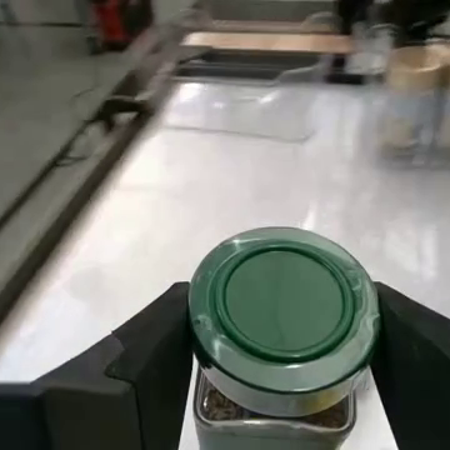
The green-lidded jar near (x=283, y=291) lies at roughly 9 cm from the camera.
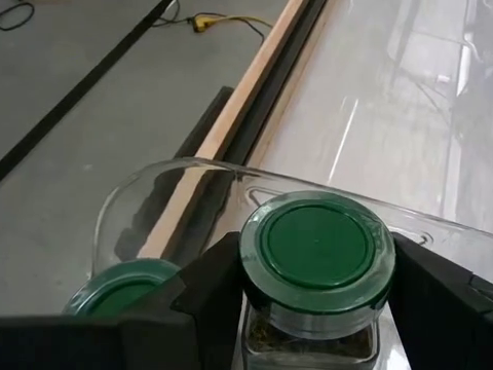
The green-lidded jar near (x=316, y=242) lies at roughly 9 cm from the camera.
